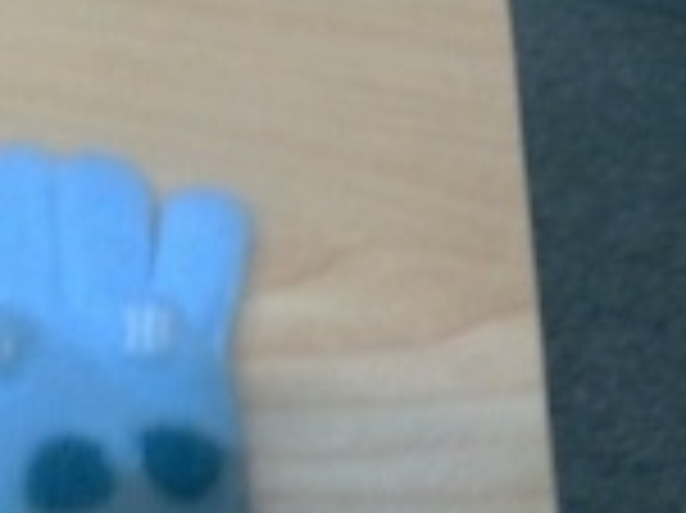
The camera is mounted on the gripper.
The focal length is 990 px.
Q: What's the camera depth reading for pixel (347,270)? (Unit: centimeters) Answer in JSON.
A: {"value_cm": 20.6}
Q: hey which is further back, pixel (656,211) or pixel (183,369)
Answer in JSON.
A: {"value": "pixel (656,211)"}
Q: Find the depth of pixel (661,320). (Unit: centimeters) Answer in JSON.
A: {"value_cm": 99.4}
